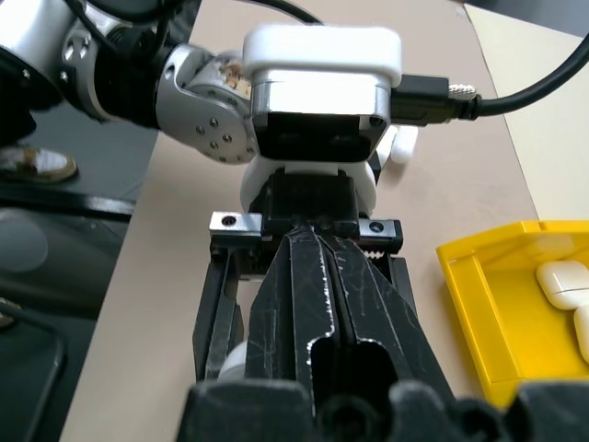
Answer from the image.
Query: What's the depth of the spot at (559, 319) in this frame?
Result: approximately 0.317 m
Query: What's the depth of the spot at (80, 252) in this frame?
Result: approximately 0.428 m
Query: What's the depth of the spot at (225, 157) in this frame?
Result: approximately 0.235 m
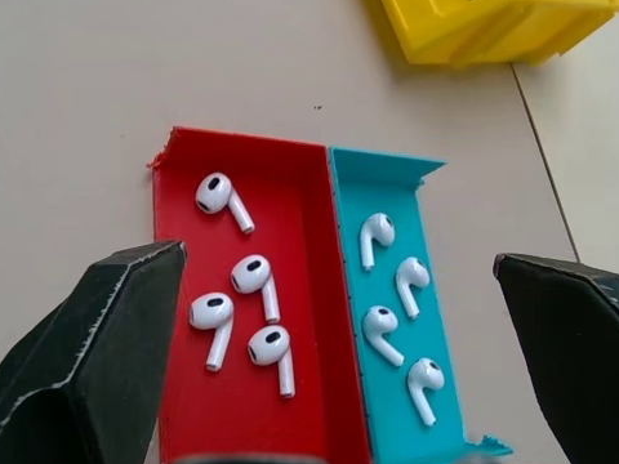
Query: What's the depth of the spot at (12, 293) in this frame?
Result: approximately 0.188 m
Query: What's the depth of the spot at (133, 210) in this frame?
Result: approximately 0.220 m
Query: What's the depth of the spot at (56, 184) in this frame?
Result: approximately 0.210 m
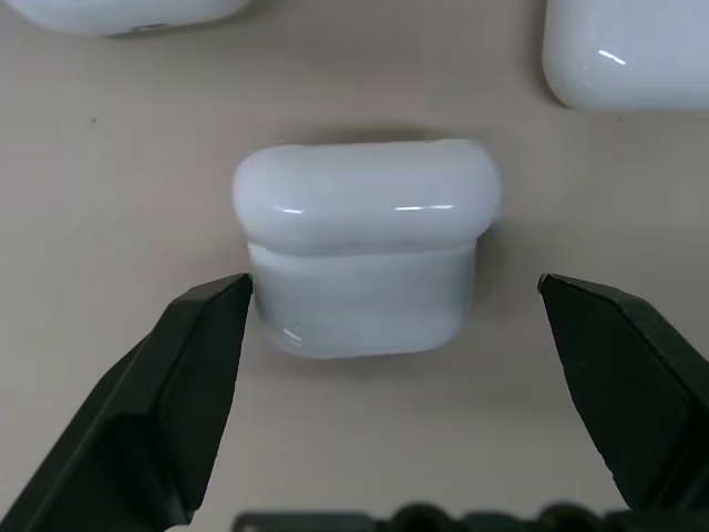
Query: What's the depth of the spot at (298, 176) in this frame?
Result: approximately 0.078 m
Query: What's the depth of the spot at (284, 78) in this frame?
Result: approximately 0.093 m
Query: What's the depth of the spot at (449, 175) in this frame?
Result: approximately 0.078 m
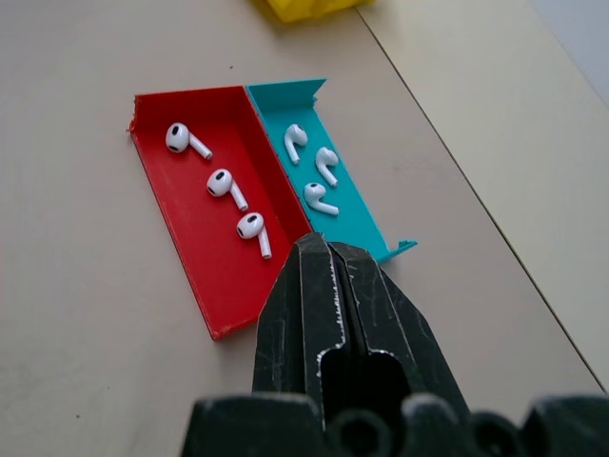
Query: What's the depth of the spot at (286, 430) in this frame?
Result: approximately 0.045 m
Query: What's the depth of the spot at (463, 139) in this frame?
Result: approximately 0.384 m
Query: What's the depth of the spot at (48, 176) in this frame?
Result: approximately 0.210 m
